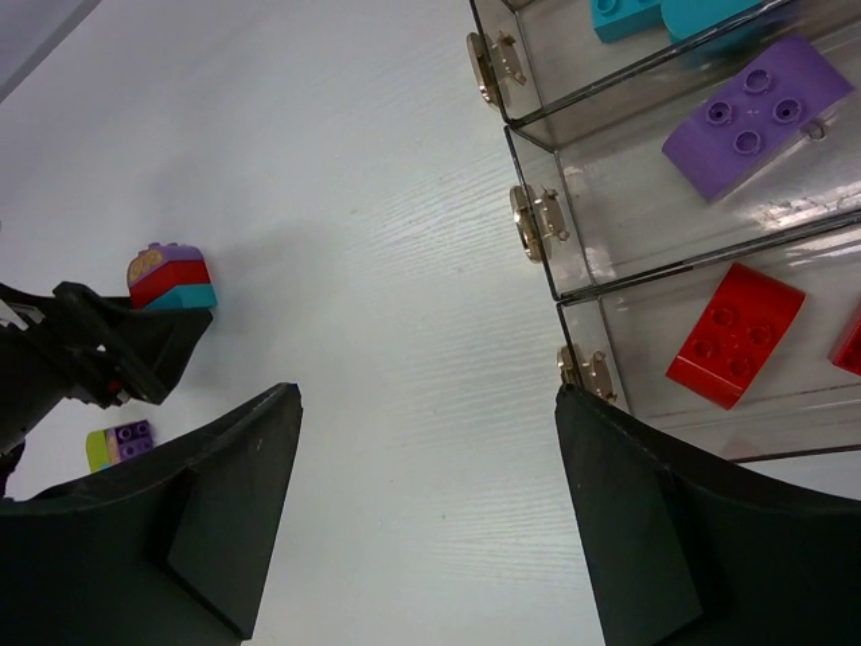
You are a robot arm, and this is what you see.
How long is the red brick at (733, 333) please?
Best guess, 60mm.
How wide is the purple brick at (755, 115), so I know how far to open the claw?
34mm wide.
How far back from the lens is the containers?
That's 254mm.
